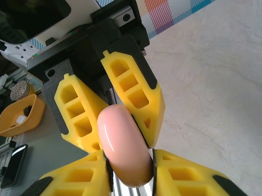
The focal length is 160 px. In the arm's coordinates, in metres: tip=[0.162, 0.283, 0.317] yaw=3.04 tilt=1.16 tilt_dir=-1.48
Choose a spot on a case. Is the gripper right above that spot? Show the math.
Case: at (125, 143)
Where the gripper would land: (131, 159)
Offset right in the picture ~ 0.006 m, ignoring height (the point only appears left of the landing spot because of the viewpoint)
Offset up in the picture ~ 0.001 m
Picture right, in the arm's axes = (cos(yaw), sin(yaw)) = (cos(3.04), sin(3.04)) = (-0.995, 0.101)
Picture up, in the arm's axes = (-sin(yaw), cos(yaw)) = (-0.101, -0.995)
Move = offset right * picture right + offset up * picture up = 0.006 * (-0.995, 0.101) + 0.001 * (-0.101, -0.995) = (-0.006, 0.000) m
New position = tip + move = (0.162, 0.283) + (-0.006, 0.000) = (0.156, 0.283) m
Distance to move = sqrt((-0.006)**2 + 0.000**2) = 0.006 m
Lined up (within 0.02 m)? 0.006 < 0.02, so yes
